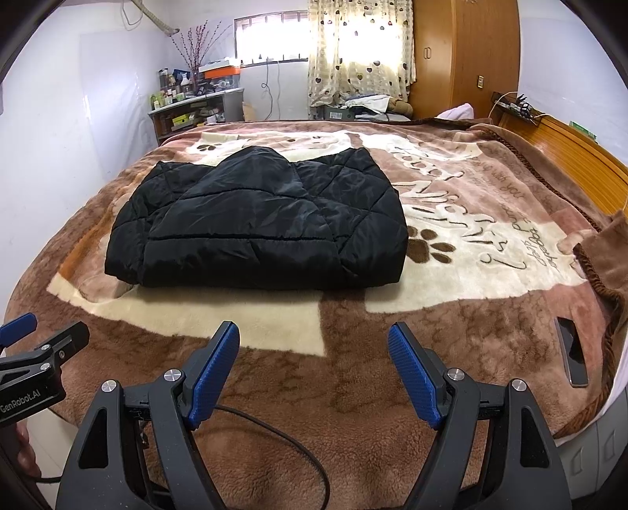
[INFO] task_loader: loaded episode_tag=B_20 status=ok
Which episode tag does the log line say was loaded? B_20
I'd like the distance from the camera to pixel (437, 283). Around 36.1 centimeters.
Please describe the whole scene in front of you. A bed covered with a brown and cream patterned blanket fills most of the view, with a folded black quilted item on it and a phone near the right edge. Behind it are a window with a patterned curtain, a tall wooden cabinet and a small cluttered table in the corner. Black gripper jaws with blue pads reach in from the bottom, and part of another gripper shows at the left.
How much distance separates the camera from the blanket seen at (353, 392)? Around 23.9 centimeters.
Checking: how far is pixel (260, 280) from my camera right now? Around 32.2 centimeters.
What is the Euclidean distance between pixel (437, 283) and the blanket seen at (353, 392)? Around 23.0 centimeters.
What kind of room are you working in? It looks like a bedroom.
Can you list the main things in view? Bed, brown blanket, folded black quilted item, phone, curtain, wooden cabinet, gripper jaws
